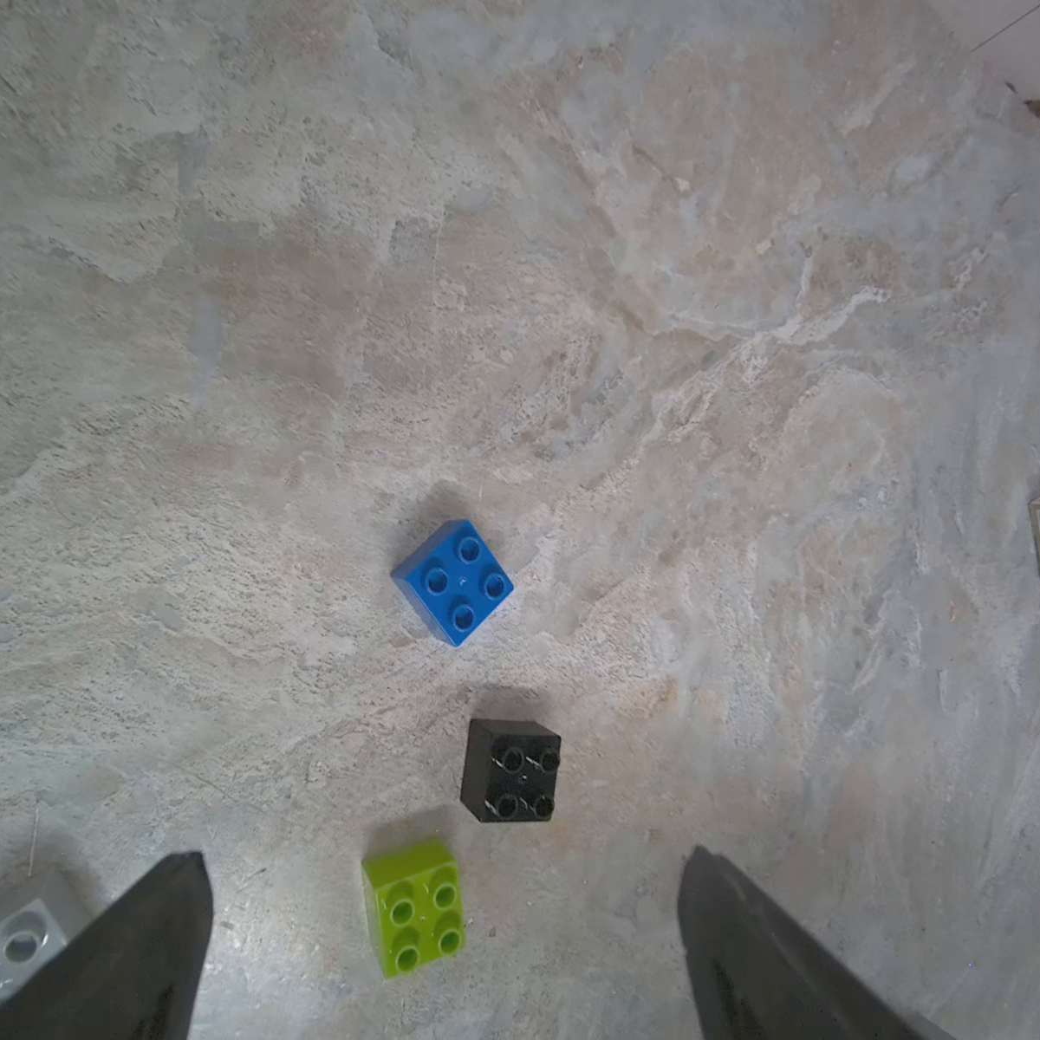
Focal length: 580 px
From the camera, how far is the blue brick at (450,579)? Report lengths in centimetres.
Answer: About 20.2 centimetres
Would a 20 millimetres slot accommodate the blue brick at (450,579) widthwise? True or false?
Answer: False
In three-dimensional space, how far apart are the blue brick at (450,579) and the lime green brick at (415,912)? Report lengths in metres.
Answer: About 0.108 metres
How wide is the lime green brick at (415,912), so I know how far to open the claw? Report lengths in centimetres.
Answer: About 3.3 centimetres
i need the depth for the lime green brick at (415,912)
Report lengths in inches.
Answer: About 7.9 inches
